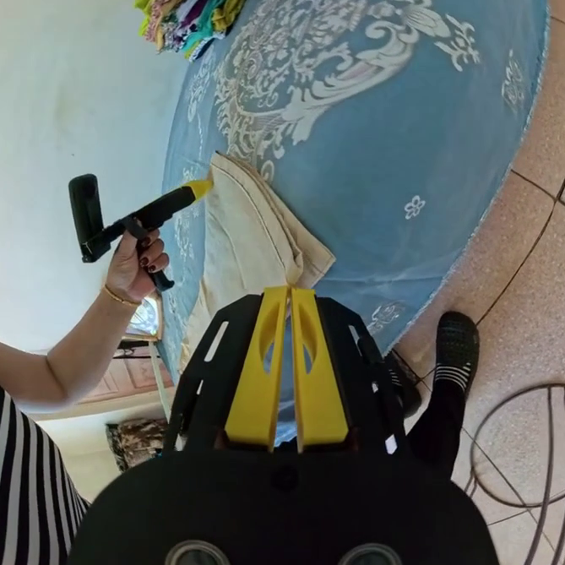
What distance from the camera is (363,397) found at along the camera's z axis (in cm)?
6.6

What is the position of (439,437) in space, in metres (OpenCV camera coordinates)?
(0.361, 0.351, 0.405)

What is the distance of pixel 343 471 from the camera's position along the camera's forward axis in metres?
0.04

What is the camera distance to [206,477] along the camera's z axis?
42 mm

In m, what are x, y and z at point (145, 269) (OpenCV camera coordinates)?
(-0.199, -0.020, 0.315)

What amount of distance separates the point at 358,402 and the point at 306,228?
0.20 meters

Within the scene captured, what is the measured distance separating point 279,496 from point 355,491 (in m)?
0.02

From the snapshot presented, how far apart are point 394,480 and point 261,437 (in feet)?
0.12

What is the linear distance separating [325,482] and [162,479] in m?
0.04

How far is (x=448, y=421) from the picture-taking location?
0.44m

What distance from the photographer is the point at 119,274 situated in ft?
0.96

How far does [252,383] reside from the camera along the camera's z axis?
0.07 metres

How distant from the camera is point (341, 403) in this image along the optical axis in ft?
0.21

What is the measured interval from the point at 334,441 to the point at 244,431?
0.083ft

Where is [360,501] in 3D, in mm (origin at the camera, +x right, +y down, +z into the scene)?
(17, 47, 37)

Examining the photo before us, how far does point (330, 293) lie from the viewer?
10.63 inches

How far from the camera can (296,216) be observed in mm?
254

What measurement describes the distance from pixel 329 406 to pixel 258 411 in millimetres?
21
